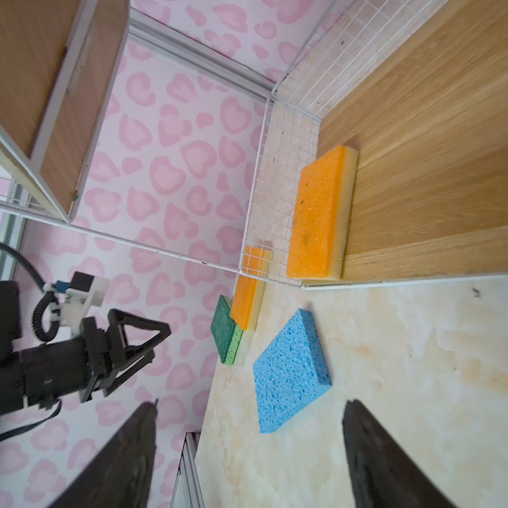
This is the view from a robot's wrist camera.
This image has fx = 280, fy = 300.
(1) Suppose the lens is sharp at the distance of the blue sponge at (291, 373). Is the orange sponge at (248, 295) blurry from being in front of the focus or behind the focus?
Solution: behind the focus
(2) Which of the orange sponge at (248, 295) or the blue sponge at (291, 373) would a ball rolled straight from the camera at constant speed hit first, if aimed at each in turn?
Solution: the blue sponge
